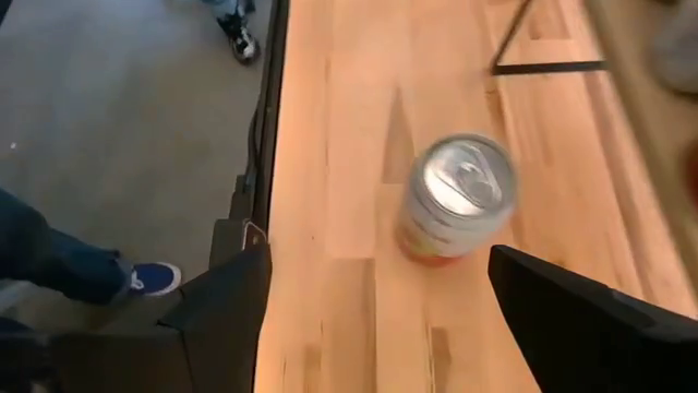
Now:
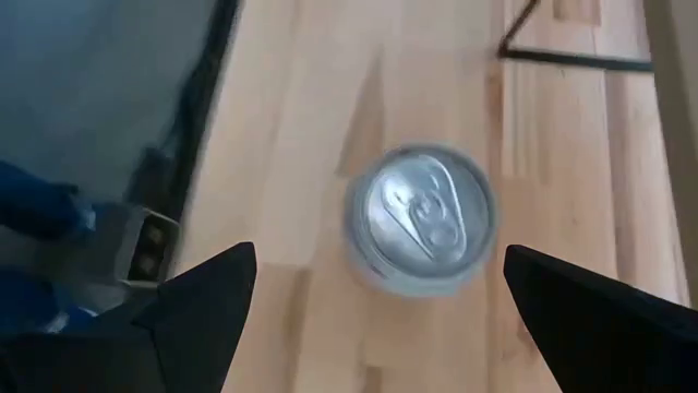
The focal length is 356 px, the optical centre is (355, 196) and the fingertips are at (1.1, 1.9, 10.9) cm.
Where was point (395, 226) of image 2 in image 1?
[450, 190]
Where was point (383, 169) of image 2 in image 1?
[431, 155]
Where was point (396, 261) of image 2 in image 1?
[455, 210]
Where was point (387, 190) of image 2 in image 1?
[438, 168]
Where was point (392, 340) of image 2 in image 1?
[448, 304]
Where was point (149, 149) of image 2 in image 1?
[239, 176]
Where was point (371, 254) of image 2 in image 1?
[436, 211]
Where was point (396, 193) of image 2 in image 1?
[445, 169]
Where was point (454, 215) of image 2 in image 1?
[488, 176]
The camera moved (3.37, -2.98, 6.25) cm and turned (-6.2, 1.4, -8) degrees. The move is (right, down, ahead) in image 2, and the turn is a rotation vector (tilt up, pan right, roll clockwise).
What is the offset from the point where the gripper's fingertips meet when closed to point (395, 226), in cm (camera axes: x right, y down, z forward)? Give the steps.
Same point in image 1: (450, 190)
Lens distortion: small
Without the rotation = (450, 190) rotated by (6.2, -1.4, 8) degrees = (444, 164)
Parallax in y = 164 - 226 = -62 px
Pixels from centre = 164 - 196 = -32 px
Depth = (focal length · move down - pixels from centre · move ahead) / parallax = (356 · (-2.98) - (-32) · 6.25) / (-62) = (-1060.88 - (-200)) / (-62) = -860.88 / (-62) = 13.9 cm
Right of the camera = (x - centre x) · depth / focal length = (395 - 355) · 13.9 / 356 = 1.6 cm
Down from the camera = (y - centre y) · depth / focal length = (226 - 196) · 13.9 / 356 = 1.2 cm
Offset = (right, down, depth) - fingertips = (1.6, 1.2, 13.9) - (1.1, 1.9, 10.9) = (0.5, -0.7, 3.0) cm
Would the fingertips close on that exact spot? no
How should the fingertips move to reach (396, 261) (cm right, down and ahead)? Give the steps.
Same point in image 1: (455, 210)
Lens distortion: small
Without the rotation = (455, 210) rotated by (6.2, -1.4, 8) degrees = (445, 185)
Parallax in y = 185 - 261 = -76 px
Pixels from centre = 185 - 196 = -11 px
Depth = (focal length · move down - pixels from centre · move ahead) / parallax = (356 · (-2.98) - (-11) · 6.25) / (-76) = (-1060.88 - (-68.75)) / (-76) = -992.13 / (-76) = 13.1 cm
Right of the camera = (x - centre x) · depth / focal length = (396 - 355) · 13.1 / 356 = 1.5 cm
Down from the camera = (y - centre y) · depth / focal length = (261 - 196) · 13.1 / 356 = 2.4 cm
Offset = (right, down, depth) - fingertips = (1.5, 2.4, 13.1) - (1.1, 1.9, 10.9) = (0.4, 0.5, 2.2) cm
Would the fingertips close on that exact spot? no
